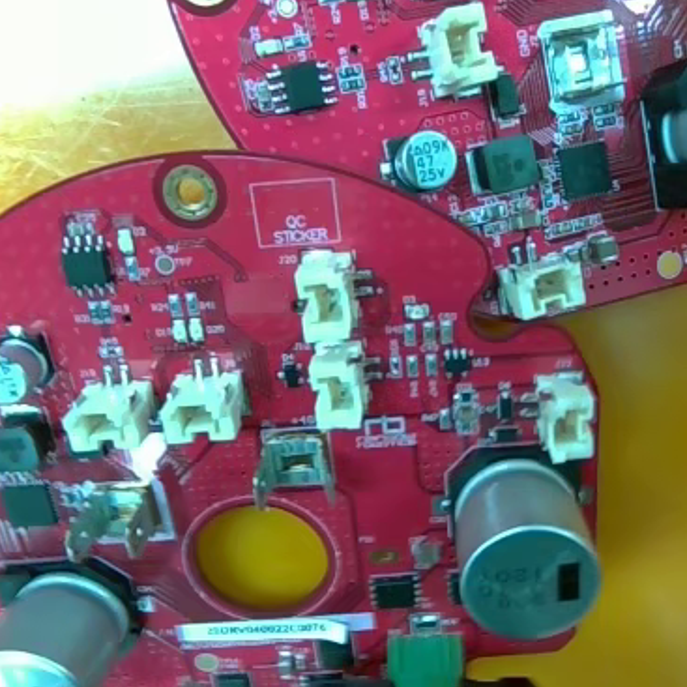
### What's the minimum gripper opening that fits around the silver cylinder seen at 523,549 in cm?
1.6 cm.

